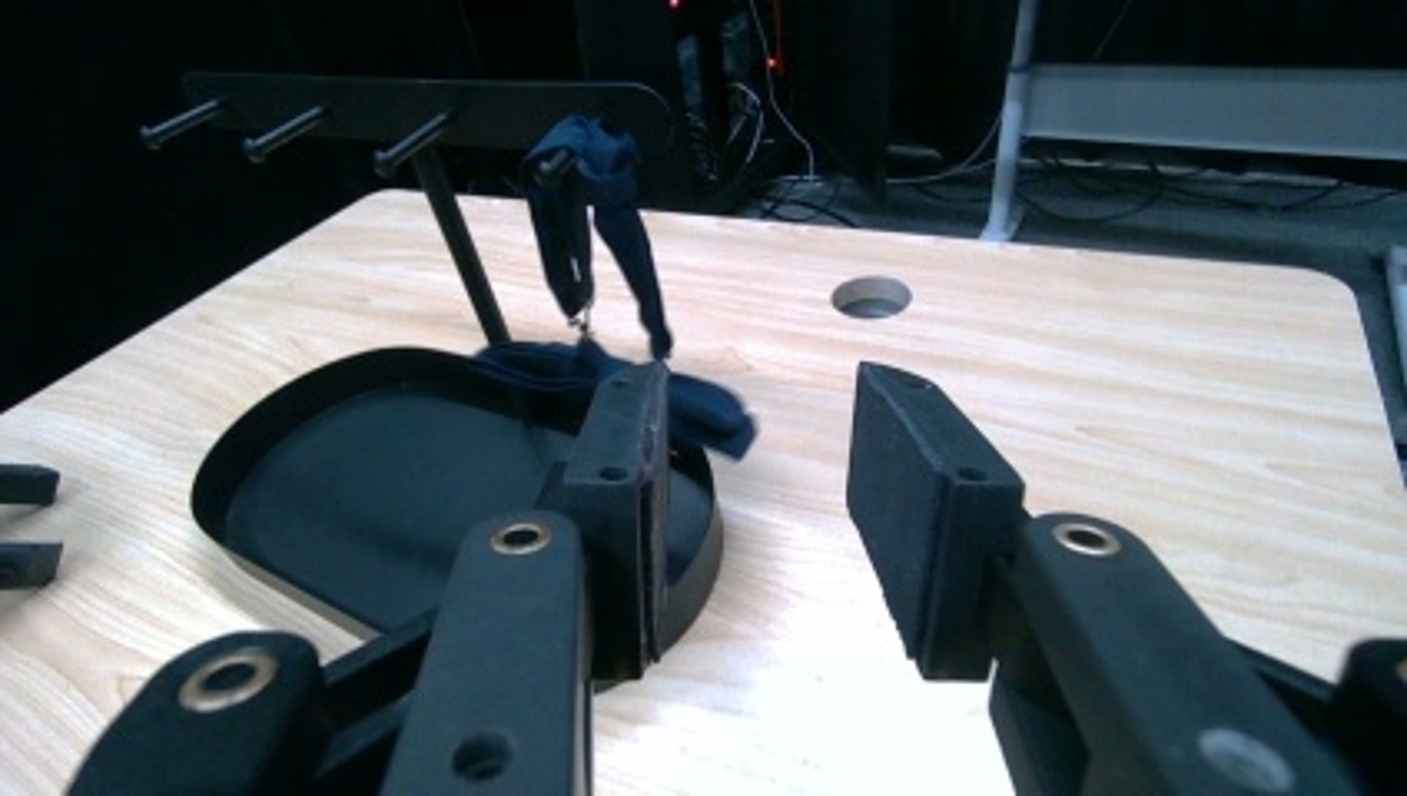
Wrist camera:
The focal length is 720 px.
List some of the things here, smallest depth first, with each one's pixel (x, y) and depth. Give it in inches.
black jewelry stand: [416, 117], 11.1 in
dark blue fabric strap: [705, 412], 11.6 in

